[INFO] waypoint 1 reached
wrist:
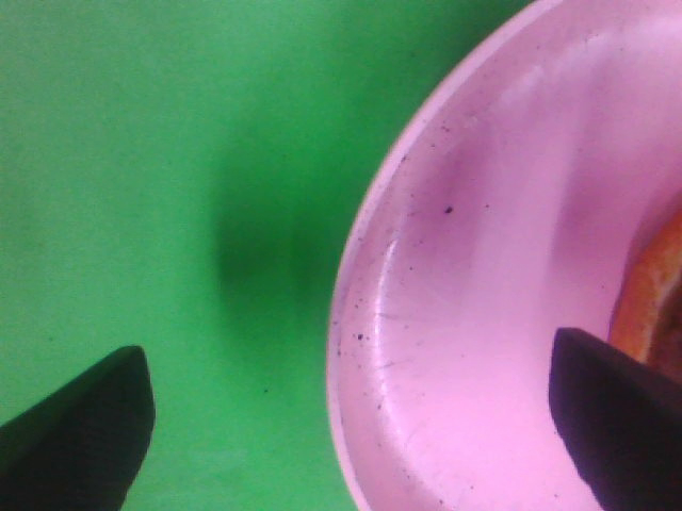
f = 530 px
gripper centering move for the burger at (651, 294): 9 cm to the right, 0 cm up.
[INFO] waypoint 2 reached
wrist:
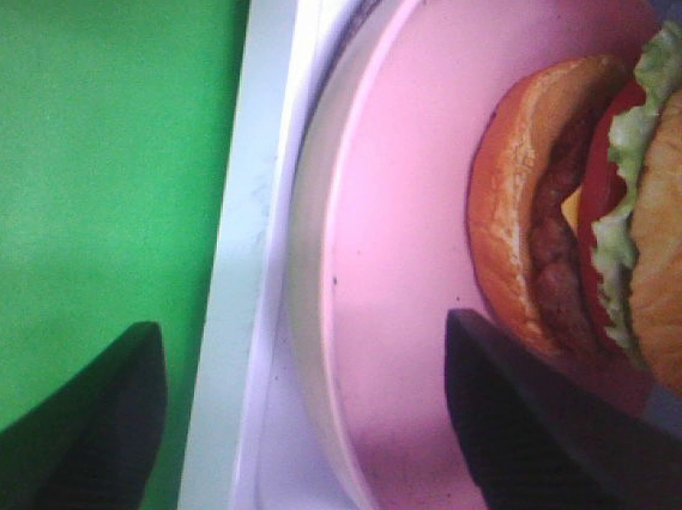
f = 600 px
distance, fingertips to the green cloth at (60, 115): 10 cm.
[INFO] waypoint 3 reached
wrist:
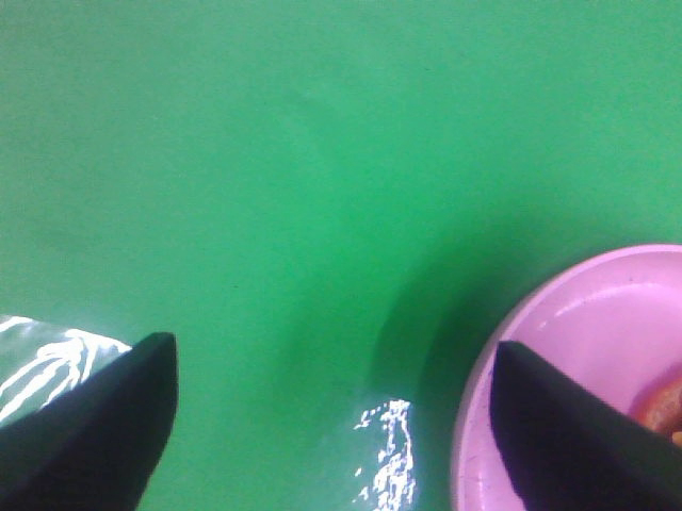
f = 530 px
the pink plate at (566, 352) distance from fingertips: 17 cm.
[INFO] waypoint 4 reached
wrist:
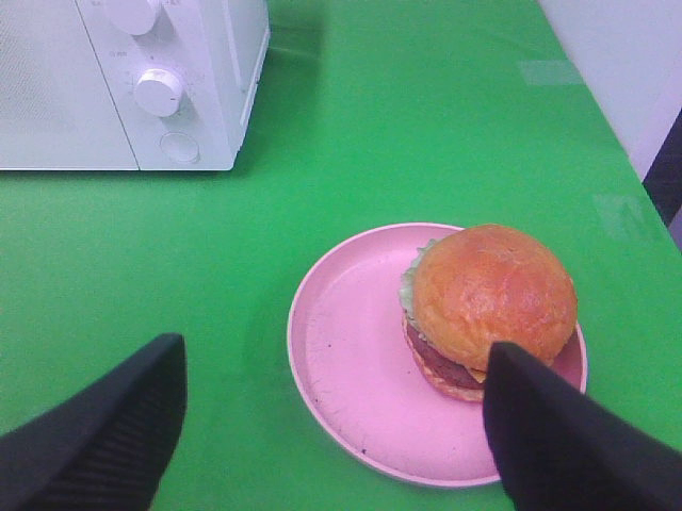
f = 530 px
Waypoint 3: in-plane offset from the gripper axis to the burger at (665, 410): 16 cm to the right, 10 cm down.
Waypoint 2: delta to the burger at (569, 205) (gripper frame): 8 cm to the right, 0 cm up, 7 cm forward.
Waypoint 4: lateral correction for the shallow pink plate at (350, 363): 1 cm to the right.
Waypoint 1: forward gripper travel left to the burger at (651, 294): 3 cm.
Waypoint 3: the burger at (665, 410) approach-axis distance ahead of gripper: 10 cm.
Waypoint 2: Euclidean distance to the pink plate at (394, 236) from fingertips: 9 cm.
